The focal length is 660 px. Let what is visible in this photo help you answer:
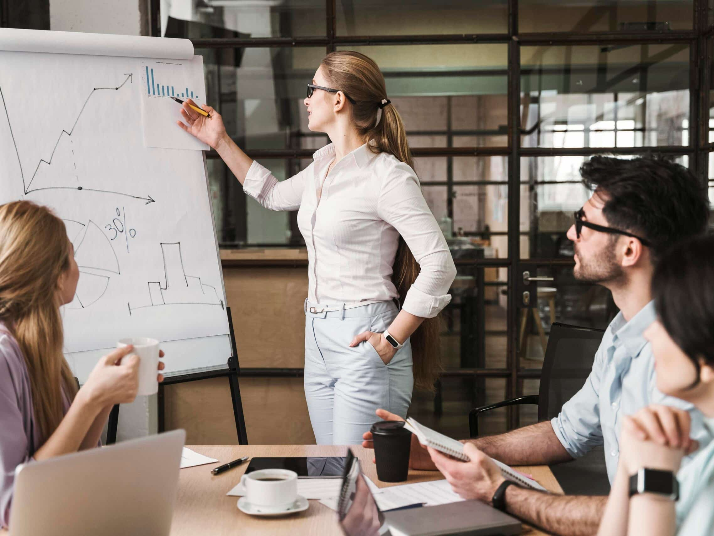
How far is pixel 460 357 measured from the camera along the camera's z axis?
3010 millimetres

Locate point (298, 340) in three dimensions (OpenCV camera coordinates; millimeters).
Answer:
(-266, 330, 2982)

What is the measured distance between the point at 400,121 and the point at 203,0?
1.27 m

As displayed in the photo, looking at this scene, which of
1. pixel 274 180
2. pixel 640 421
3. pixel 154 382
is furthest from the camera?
pixel 274 180

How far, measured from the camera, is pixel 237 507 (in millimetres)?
1244

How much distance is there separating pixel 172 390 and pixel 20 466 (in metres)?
2.21

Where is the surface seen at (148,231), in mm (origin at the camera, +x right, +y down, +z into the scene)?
(-703, -123, 2210)

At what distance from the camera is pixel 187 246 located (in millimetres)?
2280

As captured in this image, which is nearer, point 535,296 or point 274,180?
point 274,180

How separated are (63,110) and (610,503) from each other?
6.28ft

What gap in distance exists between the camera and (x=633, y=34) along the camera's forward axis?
2.89 meters

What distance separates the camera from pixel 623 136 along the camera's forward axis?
2940mm

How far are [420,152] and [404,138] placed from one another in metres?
0.73

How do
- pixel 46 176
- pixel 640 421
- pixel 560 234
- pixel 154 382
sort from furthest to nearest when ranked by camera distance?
pixel 560 234
pixel 46 176
pixel 154 382
pixel 640 421

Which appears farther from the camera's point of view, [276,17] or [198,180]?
[276,17]

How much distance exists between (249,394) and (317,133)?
122 centimetres

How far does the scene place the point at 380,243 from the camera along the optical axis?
6.87 ft

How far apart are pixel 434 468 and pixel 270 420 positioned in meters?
1.67

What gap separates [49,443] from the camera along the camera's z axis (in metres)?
1.19

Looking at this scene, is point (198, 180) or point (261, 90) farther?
point (261, 90)

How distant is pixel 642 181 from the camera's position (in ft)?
4.81

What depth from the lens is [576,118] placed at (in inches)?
116

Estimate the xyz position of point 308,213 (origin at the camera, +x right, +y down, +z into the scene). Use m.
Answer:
(-0.16, -0.18, 2.17)
